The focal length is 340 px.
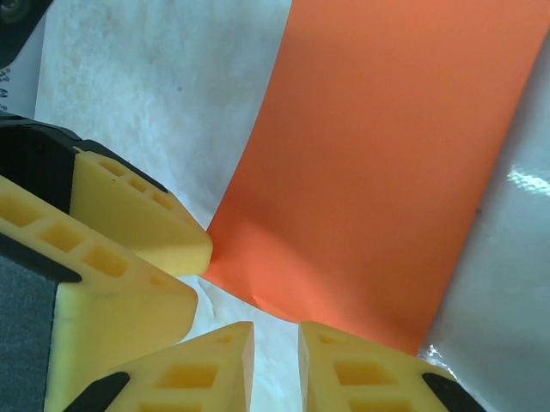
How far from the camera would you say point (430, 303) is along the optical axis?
0.341 ft

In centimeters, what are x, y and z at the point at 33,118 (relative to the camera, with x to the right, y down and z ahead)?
(-38.2, -14.5, 52.7)

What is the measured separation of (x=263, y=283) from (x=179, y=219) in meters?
0.047

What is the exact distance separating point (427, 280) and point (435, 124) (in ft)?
0.157

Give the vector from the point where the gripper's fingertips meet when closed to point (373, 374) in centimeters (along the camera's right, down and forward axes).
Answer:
(2.0, -0.1, -2.3)

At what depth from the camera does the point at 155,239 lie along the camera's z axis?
12.8 centimetres

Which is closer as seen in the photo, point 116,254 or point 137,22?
point 116,254

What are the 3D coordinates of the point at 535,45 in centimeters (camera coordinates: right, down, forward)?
(6.7, -4.2, 8.7)

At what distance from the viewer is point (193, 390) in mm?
58

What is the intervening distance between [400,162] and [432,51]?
0.034 m

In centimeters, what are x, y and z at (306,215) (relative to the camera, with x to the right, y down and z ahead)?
(1.2, 0.2, 13.6)

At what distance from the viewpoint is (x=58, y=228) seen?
0.084 metres

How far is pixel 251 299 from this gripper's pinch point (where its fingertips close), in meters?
0.060

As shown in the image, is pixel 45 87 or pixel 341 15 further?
pixel 45 87

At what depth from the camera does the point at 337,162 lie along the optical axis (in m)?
0.126

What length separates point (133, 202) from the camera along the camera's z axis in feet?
0.405

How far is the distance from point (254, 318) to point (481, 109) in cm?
12.5

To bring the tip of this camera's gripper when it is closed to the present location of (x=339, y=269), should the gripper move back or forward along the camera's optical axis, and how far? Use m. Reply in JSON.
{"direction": "forward", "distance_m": 0.031}

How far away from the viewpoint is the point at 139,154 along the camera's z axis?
252 mm

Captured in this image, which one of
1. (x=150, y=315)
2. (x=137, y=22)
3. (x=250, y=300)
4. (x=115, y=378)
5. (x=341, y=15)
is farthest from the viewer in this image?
(x=137, y=22)

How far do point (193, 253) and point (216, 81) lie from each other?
10.3 cm

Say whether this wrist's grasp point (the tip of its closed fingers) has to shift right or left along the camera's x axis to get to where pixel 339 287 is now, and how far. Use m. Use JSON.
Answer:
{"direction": "right", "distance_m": 0.023}

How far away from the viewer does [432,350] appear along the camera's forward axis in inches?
4.11

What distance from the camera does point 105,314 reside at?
0.072m

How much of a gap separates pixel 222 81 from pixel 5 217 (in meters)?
0.129

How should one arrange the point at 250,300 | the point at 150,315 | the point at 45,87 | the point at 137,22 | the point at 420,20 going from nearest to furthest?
the point at 150,315 → the point at 420,20 → the point at 250,300 → the point at 137,22 → the point at 45,87

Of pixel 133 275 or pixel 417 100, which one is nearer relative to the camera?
pixel 133 275
